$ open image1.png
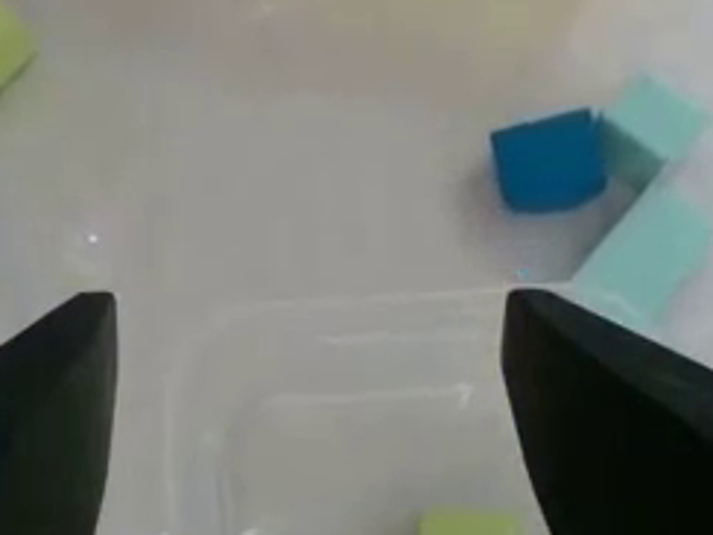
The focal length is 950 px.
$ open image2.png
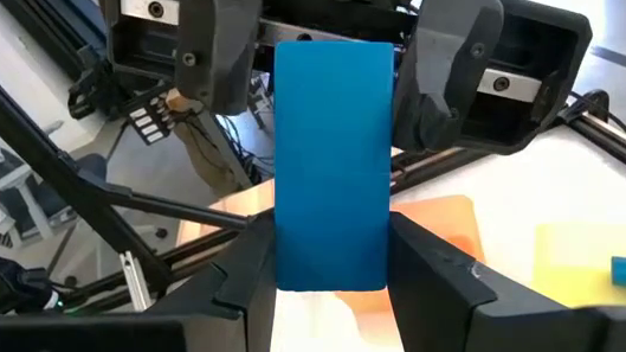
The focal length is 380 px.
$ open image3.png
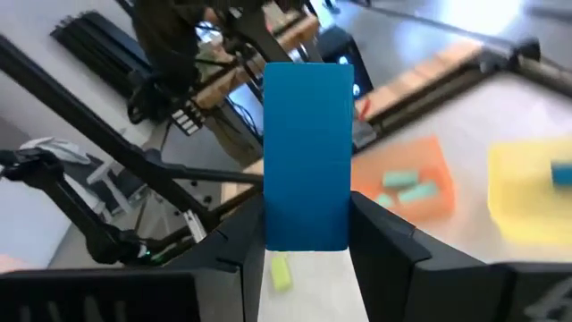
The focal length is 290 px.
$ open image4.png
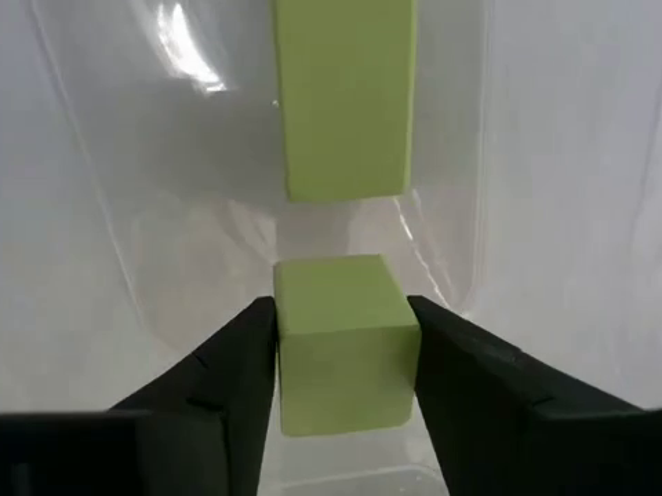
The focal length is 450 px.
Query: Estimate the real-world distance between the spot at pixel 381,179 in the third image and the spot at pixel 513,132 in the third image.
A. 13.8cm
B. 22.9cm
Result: B
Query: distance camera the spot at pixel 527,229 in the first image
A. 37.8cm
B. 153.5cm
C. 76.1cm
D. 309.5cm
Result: A
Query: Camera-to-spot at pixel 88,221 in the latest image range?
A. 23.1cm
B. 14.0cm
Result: B
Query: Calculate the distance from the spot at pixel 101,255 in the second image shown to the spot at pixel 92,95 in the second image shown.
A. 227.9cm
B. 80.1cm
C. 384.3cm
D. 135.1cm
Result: D
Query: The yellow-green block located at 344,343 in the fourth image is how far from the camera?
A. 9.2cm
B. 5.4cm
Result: A
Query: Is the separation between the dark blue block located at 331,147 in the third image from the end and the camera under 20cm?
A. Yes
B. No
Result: A
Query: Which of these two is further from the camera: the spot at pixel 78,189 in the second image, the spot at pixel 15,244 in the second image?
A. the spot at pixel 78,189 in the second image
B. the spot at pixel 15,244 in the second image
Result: B
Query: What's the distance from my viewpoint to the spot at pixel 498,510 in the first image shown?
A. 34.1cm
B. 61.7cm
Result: A
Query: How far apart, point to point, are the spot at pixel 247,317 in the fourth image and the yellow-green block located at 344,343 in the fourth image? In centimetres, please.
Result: 2.1cm
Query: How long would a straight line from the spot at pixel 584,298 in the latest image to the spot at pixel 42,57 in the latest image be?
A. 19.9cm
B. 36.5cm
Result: A
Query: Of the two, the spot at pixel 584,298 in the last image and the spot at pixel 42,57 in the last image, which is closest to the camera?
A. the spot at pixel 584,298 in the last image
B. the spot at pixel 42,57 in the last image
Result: B
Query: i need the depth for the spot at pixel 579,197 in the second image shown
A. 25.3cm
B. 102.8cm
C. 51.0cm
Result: C
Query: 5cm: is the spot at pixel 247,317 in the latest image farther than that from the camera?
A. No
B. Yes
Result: B
